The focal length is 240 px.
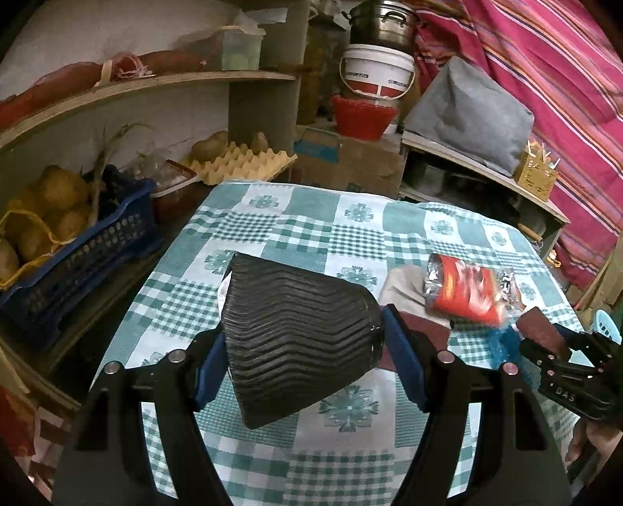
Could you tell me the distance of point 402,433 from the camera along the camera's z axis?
14.8 centimetres

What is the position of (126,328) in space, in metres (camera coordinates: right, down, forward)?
(-0.188, 0.079, 0.185)

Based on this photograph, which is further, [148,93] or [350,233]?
[148,93]

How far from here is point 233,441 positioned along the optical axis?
134mm

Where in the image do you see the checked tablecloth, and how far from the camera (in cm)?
(350,217), 39.0 cm

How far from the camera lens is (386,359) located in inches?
7.75

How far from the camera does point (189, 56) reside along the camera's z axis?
30.8 cm

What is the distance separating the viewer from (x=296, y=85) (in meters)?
0.603

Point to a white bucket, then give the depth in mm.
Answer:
[377,72], 712 mm

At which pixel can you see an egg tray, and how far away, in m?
[240, 163], 0.645 m

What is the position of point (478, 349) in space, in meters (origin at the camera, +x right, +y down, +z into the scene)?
(0.190, 0.111, 0.213)

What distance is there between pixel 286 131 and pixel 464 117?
25.56 inches

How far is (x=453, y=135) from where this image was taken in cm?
73.8

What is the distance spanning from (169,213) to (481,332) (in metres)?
0.562

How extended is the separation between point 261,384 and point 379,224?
34.3 cm

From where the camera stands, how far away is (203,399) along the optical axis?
0.201 ft

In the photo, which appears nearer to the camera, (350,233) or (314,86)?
(350,233)

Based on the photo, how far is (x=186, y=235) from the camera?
1.017ft

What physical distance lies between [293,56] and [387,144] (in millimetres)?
414
